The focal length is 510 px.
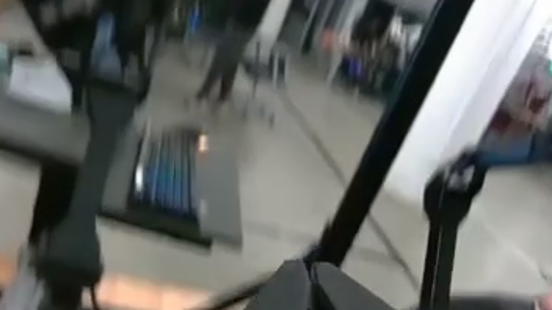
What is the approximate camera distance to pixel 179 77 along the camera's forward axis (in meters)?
4.260

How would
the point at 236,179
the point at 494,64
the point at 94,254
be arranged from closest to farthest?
1. the point at 94,254
2. the point at 236,179
3. the point at 494,64

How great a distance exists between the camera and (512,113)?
4311 mm

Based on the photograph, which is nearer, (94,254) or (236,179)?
(94,254)

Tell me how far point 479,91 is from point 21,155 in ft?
12.298

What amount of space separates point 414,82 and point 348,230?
22.6 cm

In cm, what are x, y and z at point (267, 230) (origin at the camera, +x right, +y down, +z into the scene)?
(-5.5, 46.9, 309.7)

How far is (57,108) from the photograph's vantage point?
110.7 cm

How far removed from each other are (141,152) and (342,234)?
655mm

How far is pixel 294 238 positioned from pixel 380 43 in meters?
2.532

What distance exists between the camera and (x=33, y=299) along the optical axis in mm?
746

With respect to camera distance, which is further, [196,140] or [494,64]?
[494,64]

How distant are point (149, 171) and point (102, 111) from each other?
0.433m

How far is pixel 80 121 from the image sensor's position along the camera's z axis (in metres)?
1.088

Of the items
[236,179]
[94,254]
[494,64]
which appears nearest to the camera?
[94,254]

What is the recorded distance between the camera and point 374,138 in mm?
688

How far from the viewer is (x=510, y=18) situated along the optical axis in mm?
3837

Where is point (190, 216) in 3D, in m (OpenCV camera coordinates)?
(-0.181, 0.132, 1.064)

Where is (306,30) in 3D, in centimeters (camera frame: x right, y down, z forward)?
(27.7, -114.2, 480.4)

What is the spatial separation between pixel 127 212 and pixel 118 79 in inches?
13.79

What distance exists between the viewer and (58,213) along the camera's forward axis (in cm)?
94.8

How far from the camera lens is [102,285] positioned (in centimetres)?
86.9
